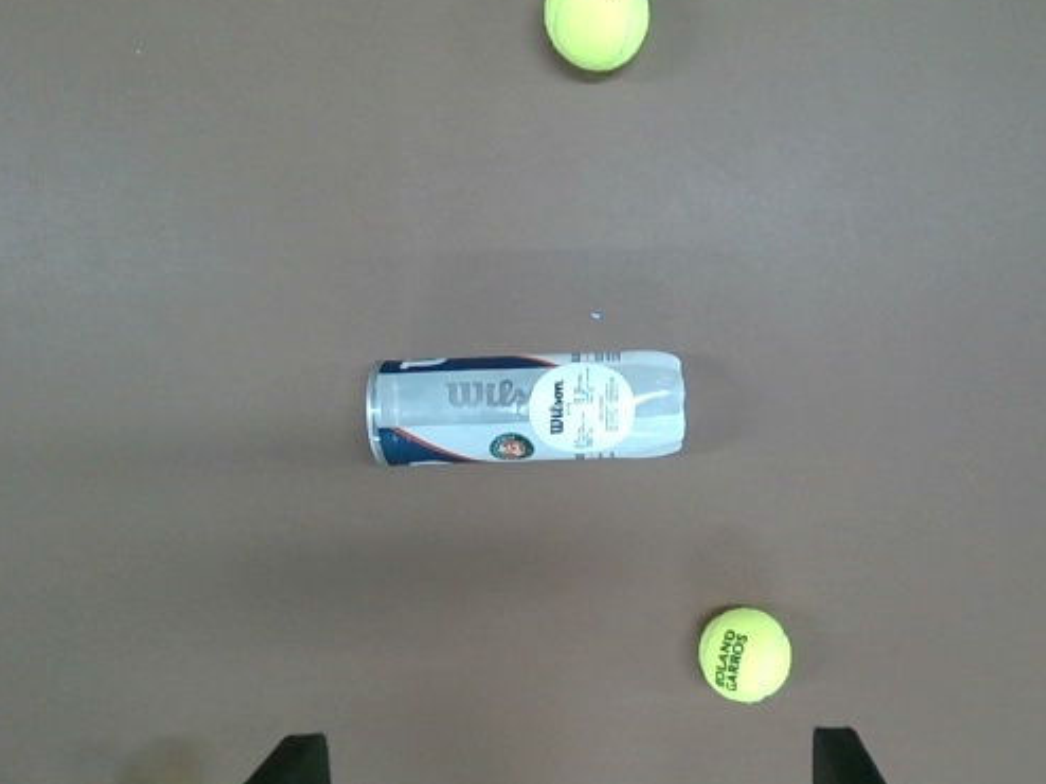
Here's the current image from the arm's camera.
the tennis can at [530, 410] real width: 3 in
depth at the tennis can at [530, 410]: 21 in
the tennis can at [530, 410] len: 8 in
